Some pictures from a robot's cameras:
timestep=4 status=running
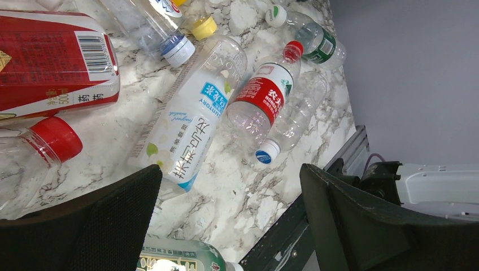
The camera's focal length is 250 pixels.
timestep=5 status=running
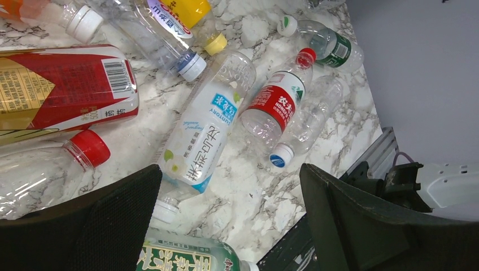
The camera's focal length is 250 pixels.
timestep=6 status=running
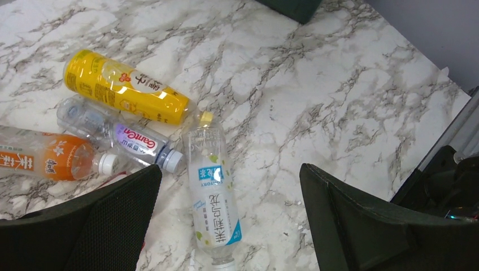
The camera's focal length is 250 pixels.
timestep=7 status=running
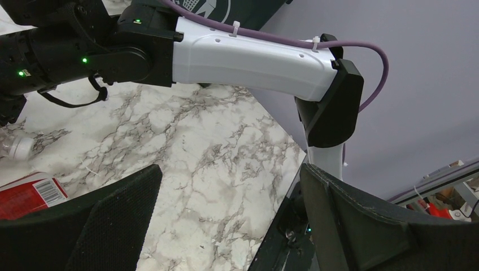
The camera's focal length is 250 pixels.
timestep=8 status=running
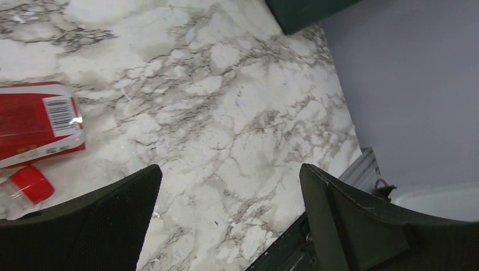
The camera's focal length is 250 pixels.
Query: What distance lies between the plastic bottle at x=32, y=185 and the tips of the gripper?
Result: ~0.17 metres.
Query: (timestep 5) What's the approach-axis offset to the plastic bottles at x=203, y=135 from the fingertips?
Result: ~0.08 metres.
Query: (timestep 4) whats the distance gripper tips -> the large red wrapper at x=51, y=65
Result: ~0.13 metres.
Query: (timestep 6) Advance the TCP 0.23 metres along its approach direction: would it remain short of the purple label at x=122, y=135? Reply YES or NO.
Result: NO.
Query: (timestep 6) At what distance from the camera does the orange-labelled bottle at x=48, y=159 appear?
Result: ~0.30 metres.
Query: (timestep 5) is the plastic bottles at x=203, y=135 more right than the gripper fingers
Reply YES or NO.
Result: NO.
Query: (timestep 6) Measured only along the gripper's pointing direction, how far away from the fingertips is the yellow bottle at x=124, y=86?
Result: ~0.20 metres.
